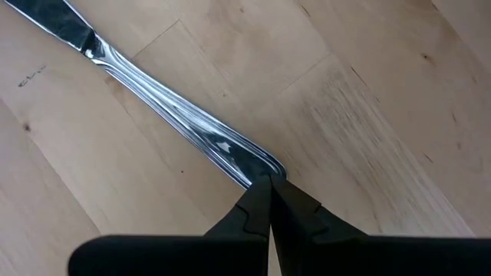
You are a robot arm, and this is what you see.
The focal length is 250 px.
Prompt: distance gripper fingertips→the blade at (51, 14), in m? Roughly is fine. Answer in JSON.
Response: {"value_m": 0.13}

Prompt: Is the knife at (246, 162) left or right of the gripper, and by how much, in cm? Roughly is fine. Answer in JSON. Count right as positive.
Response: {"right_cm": -1}

